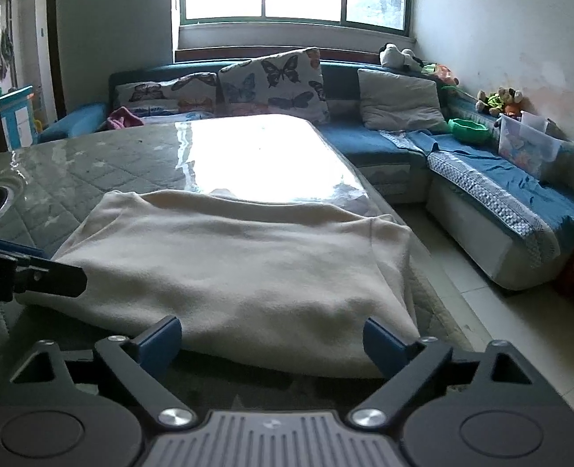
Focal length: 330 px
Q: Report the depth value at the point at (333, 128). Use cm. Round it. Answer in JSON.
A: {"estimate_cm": 183}
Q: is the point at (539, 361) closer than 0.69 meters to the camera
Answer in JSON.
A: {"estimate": false}
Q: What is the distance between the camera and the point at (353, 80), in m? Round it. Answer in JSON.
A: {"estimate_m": 1.95}
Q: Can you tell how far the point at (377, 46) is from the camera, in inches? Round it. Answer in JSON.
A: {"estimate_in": 100}
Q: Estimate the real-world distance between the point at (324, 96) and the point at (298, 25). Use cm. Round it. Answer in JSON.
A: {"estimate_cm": 101}
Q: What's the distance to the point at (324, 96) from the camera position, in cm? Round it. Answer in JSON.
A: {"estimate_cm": 188}
